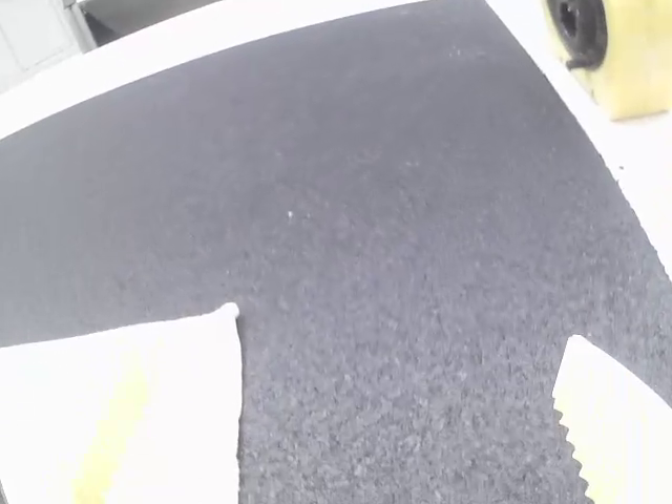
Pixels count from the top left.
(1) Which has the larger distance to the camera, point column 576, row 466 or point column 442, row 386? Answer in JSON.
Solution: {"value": "point column 442, row 386"}
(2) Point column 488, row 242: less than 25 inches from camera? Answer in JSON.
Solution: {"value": true}
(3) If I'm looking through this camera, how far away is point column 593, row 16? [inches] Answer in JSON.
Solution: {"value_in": 16.1}
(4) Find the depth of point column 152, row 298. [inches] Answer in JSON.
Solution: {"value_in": 16.6}
